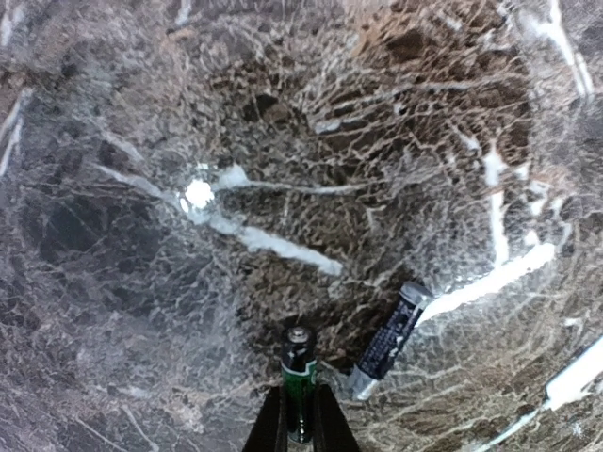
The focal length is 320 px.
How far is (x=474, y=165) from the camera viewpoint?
8.5cm

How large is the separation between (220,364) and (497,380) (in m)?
0.11

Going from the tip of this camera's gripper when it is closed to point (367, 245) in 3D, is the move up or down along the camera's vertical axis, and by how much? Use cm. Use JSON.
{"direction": "up", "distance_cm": 4.9}

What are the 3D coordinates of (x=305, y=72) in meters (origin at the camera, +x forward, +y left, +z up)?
(0.083, -0.003, 0.043)

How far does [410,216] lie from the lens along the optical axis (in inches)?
3.55

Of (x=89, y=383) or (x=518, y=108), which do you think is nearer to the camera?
(x=518, y=108)

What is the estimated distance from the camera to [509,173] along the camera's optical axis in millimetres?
85

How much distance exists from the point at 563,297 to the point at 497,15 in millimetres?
104

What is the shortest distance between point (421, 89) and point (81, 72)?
0.362 ft

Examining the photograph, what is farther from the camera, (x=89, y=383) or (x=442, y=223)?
(x=89, y=383)

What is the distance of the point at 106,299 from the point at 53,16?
4.42 inches

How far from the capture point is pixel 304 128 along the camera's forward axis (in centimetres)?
8.7

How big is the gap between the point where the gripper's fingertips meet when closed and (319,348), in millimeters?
18

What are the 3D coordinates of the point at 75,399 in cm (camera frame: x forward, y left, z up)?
(12.0, 10.9, -8.6)

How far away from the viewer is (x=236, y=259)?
0.10 metres

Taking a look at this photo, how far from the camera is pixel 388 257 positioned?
3.67 inches

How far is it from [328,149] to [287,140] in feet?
0.04

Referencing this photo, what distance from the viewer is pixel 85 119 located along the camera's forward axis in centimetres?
9.0

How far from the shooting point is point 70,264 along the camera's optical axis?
0.10 m

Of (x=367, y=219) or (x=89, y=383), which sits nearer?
(x=367, y=219)

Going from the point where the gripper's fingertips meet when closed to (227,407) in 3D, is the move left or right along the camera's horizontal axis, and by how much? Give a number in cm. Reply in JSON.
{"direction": "left", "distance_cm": 2.8}

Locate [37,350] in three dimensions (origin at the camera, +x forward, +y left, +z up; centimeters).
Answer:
(11.5, 12.5, -6.0)

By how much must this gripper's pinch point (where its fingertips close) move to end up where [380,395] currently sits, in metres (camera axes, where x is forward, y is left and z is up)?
(0.013, -0.029, -0.008)

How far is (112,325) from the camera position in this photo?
106mm

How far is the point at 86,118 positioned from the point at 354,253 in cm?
9.9
